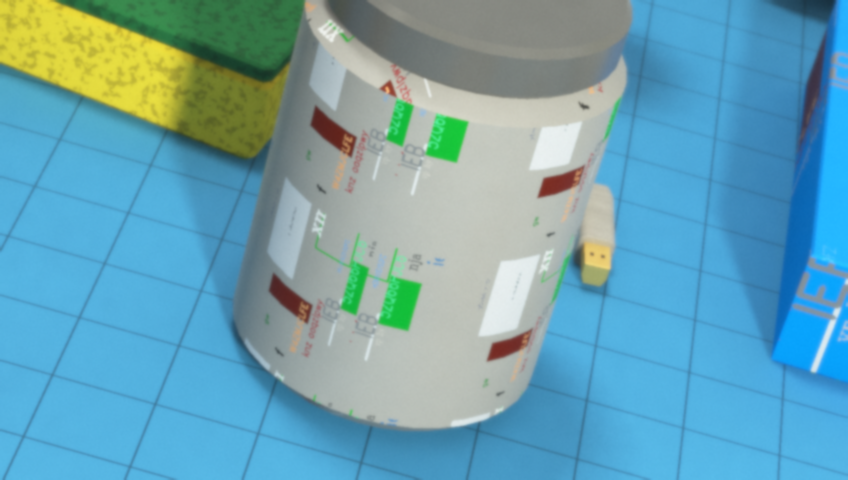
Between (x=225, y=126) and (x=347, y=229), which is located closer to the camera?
(x=347, y=229)

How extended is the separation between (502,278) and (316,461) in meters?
0.070

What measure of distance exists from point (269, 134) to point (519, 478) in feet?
0.534

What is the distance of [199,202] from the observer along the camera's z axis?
80.6cm

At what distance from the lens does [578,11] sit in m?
0.694

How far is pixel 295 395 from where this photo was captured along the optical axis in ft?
2.421

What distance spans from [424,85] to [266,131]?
165 mm

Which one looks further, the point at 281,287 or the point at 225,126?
the point at 225,126

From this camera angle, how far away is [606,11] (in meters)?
0.698

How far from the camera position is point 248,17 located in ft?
2.737

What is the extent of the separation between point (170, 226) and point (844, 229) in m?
0.200

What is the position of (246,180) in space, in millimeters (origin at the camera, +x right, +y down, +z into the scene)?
(-54, -18, 822)

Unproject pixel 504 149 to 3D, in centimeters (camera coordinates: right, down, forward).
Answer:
(2.0, -2.3, 68.1)

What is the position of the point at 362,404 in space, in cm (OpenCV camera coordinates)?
(-1.6, 4.4, 72.4)

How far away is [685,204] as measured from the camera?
873 mm

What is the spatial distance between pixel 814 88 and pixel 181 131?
0.228m

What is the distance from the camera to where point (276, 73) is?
817mm

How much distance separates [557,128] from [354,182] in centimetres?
5.4

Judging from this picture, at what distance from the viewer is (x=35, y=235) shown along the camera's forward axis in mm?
772

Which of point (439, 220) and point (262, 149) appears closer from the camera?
point (439, 220)

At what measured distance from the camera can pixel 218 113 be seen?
2.705 feet
